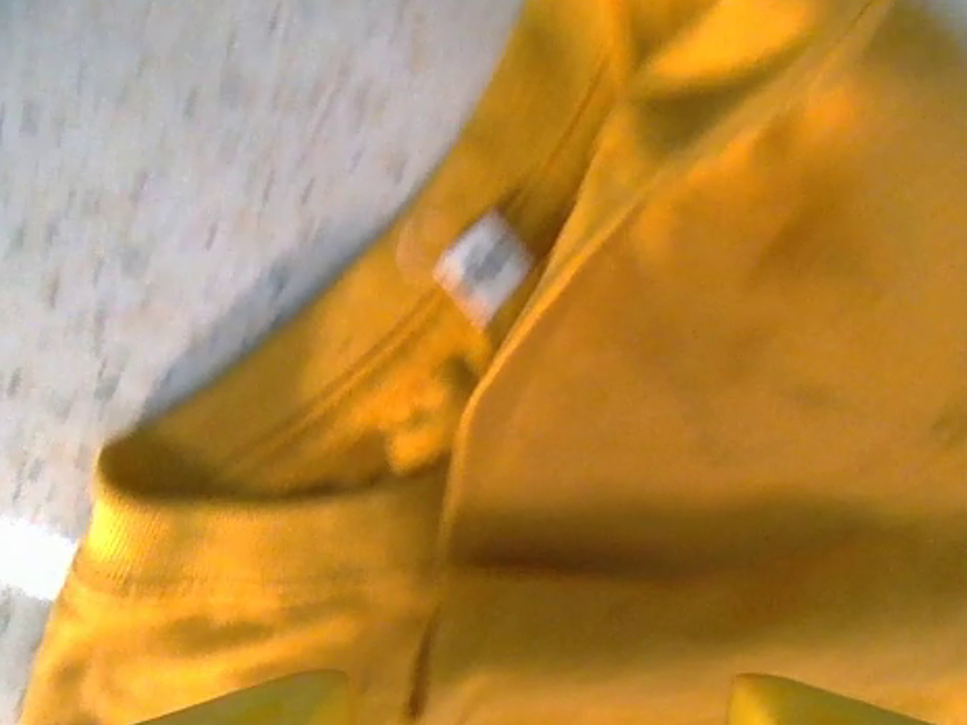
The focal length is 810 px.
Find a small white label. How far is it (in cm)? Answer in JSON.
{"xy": [481, 266], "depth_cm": 16.8}
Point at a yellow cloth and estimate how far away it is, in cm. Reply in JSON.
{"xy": [824, 410], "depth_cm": 19.5}
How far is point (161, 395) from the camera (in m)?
0.165
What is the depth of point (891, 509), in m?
0.207
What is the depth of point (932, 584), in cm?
20.9
